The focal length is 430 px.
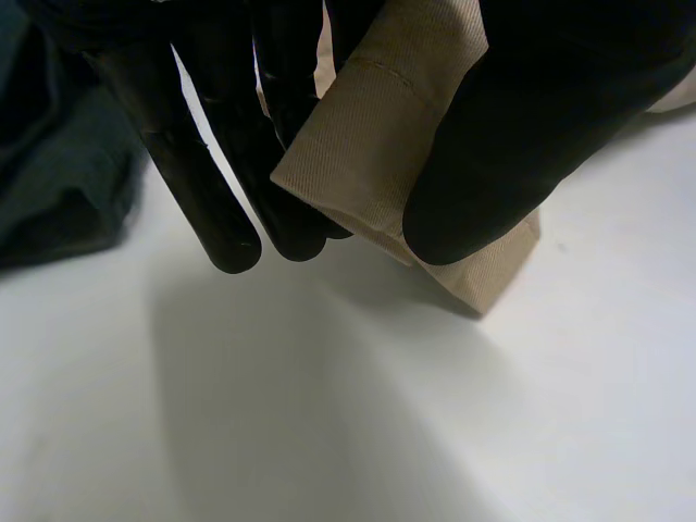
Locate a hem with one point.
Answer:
(370, 141)

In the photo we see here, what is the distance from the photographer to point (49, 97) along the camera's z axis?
21.2 cm

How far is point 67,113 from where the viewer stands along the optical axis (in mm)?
218
